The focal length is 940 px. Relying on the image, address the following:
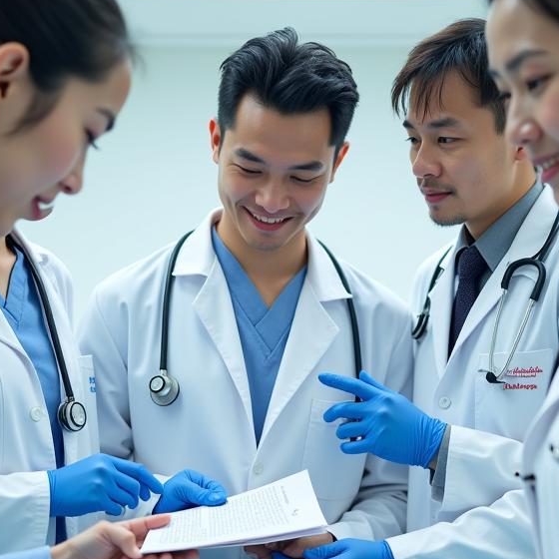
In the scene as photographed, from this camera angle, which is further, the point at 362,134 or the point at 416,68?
the point at 362,134

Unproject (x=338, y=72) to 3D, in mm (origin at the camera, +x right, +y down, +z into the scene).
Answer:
(116, -405, 1867)

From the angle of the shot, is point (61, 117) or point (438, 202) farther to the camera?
point (438, 202)

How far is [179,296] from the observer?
192 cm

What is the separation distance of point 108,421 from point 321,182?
0.65 meters

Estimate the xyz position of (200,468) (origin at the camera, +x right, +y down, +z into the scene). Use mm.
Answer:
(-154, 366, 1802)

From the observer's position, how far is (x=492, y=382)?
1.78 meters

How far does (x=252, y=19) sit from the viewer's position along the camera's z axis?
3.88 m

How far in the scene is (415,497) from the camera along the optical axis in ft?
6.09

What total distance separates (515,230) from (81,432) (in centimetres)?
97

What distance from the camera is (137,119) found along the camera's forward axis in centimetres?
423

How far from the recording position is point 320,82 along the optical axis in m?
1.81

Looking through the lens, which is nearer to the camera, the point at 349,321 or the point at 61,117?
the point at 61,117

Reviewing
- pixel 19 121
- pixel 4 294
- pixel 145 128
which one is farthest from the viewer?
pixel 145 128

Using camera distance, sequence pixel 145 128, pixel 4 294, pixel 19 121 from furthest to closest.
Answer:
pixel 145 128 > pixel 4 294 > pixel 19 121

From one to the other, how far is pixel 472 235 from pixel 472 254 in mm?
59

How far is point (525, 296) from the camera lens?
1.82 metres

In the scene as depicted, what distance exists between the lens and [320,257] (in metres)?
2.01

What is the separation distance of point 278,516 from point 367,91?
3161mm

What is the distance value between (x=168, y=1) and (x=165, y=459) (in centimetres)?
234

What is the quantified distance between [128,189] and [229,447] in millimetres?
2610

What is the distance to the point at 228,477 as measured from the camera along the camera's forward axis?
1782 millimetres

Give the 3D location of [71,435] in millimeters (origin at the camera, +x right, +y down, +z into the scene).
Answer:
(-397, 298, 1775)
